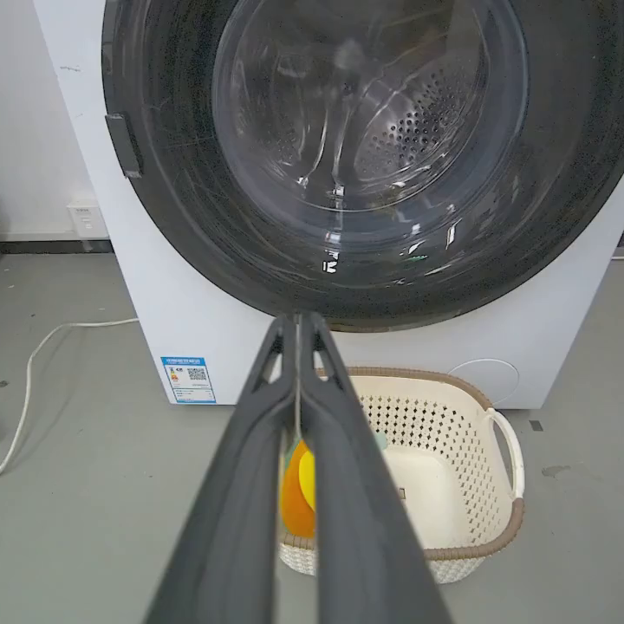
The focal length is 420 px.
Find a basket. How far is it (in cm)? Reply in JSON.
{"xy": [426, 408], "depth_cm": 60.6}
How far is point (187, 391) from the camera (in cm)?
69.1
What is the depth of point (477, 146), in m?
0.46
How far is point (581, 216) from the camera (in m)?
0.41
